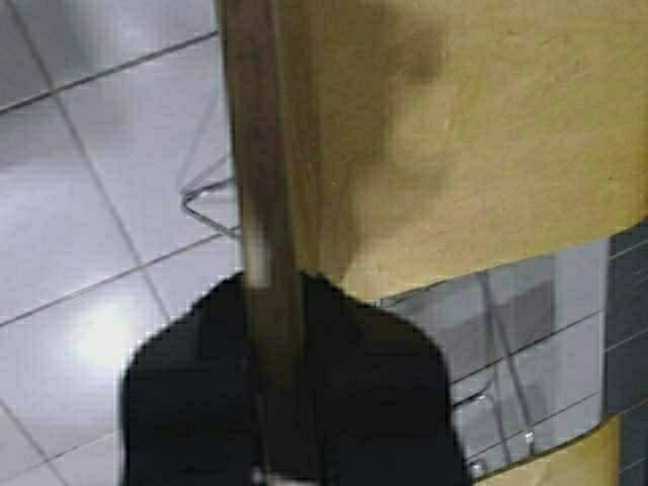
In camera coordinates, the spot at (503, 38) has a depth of 566 mm.
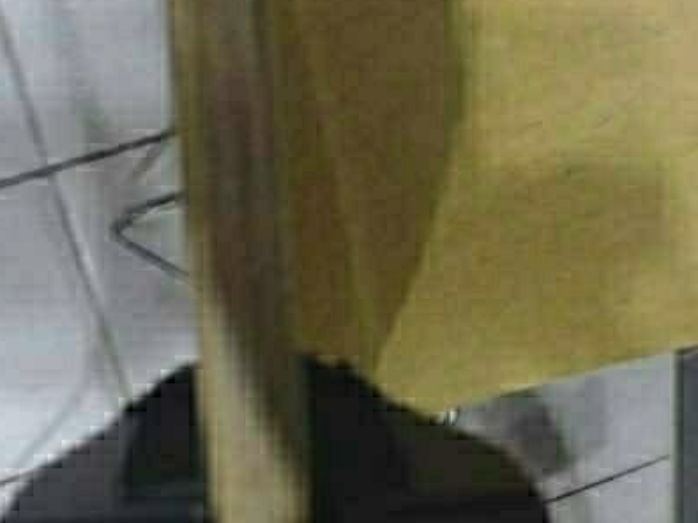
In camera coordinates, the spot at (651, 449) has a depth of 1188 mm.
